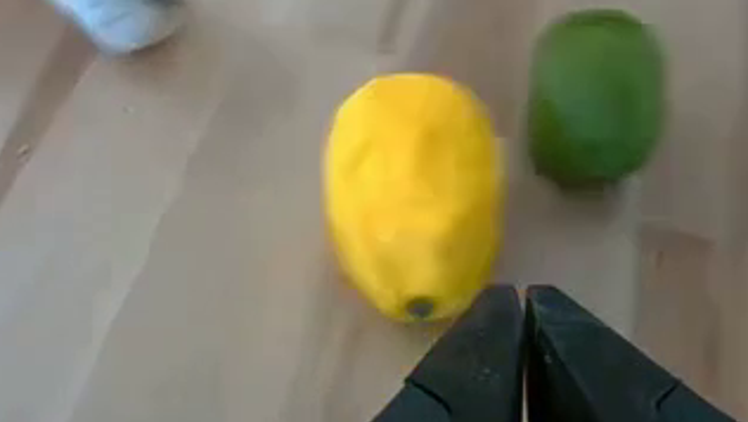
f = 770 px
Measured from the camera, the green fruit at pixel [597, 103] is 21.2 cm away.
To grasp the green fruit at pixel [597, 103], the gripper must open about 3.8 cm.
